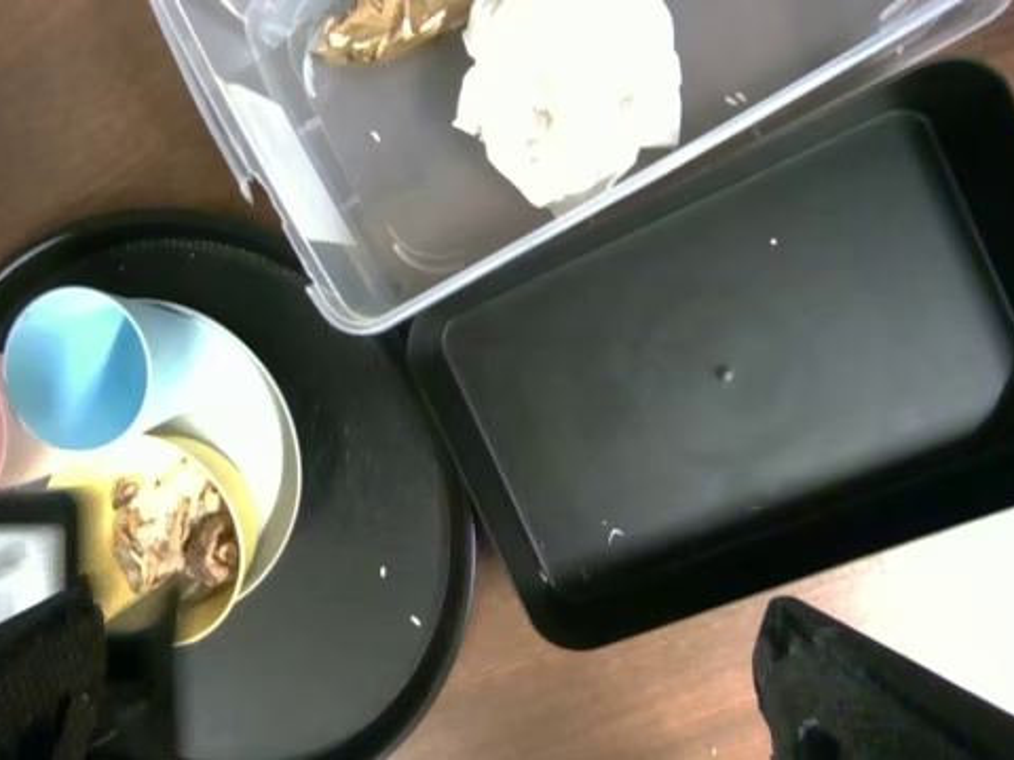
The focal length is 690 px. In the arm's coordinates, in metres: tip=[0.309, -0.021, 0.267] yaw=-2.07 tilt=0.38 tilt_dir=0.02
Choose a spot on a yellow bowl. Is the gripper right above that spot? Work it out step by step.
Yellow bowl: at (146, 454)
Going straight down, the gripper lands at: (531, 395)
Gap right in the picture ~ -0.225 m
Gap up in the picture ~ -0.041 m
Picture right, in the arm's axes = (cos(yaw), sin(yaw)) = (cos(-2.07), sin(-2.07)) = (-0.479, -0.878)
Picture up, in the arm's axes = (-sin(yaw), cos(yaw)) = (0.878, -0.479)
Move = gap right * picture right + gap up * picture up = -0.225 * (-0.479, -0.878) + (-0.041) * (0.878, -0.479) = (0.072, 0.217) m
Goal = tip + move = (0.309, -0.021) + (0.072, 0.217) = (0.381, 0.196) m
Distance to move = sqrt(0.072**2 + 0.217**2) = 0.229 m
Lined up (within 0.02 m)? 0.229 >= 0.02, so no
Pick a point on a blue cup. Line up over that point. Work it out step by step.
Blue cup: at (104, 351)
Going straight down, the gripper lands at: (531, 395)
Gap right in the picture ~ -0.208 m
Gap up in the picture ~ 0.024 m
Picture right, in the arm's axes = (cos(yaw), sin(yaw)) = (cos(-2.07), sin(-2.07)) = (-0.479, -0.878)
Picture up, in the arm's axes = (-sin(yaw), cos(yaw)) = (0.878, -0.479)
Move = gap right * picture right + gap up * picture up = -0.208 * (-0.479, -0.878) + 0.024 * (0.878, -0.479) = (0.121, 0.171) m
Goal = tip + move = (0.309, -0.021) + (0.121, 0.171) = (0.430, 0.150) m
Distance to move = sqrt(0.121**2 + 0.171**2) = 0.209 m
Lined up to begin with (within 0.02 m)? 0.209 >= 0.02, so no
